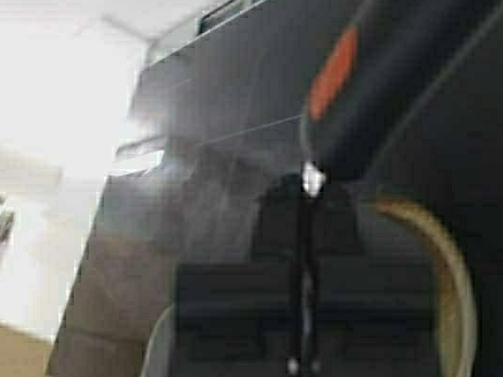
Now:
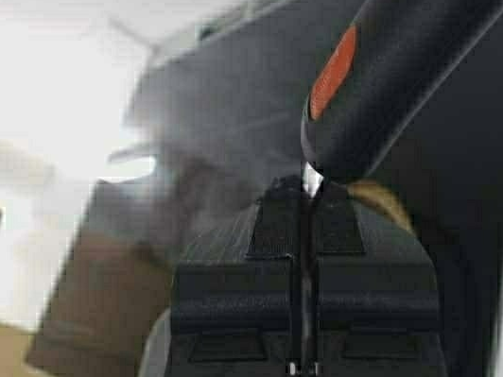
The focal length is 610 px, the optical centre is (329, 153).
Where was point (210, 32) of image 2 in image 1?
[210, 24]
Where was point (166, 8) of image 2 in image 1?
[161, 0]
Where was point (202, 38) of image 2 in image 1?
[202, 30]
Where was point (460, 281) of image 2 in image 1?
out of view
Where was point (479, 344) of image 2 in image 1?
out of view
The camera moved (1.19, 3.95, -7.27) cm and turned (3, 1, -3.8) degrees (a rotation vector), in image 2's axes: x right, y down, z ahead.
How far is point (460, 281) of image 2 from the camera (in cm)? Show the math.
Match in image 1: out of view, so can't triangulate
Depth by eye: about 40.9 cm
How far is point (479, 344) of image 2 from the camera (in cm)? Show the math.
Match in image 1: out of view, so can't triangulate
Depth by eye: about 37.9 cm
